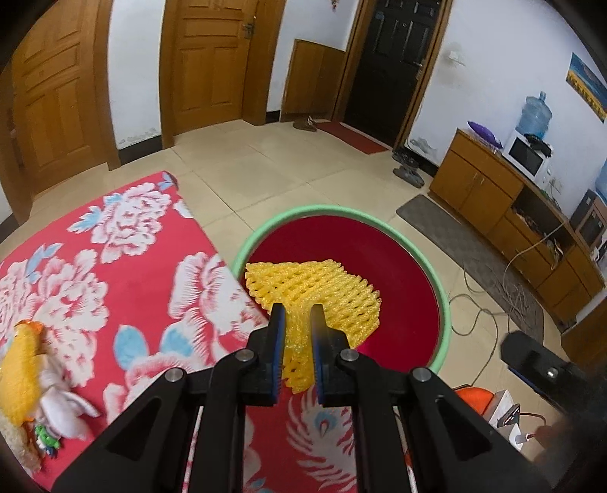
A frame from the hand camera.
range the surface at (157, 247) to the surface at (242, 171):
124 cm
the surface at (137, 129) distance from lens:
116 cm
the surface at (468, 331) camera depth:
83 cm
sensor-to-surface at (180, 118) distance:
152 cm
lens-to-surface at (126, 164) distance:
124 cm
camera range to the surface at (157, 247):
20 cm
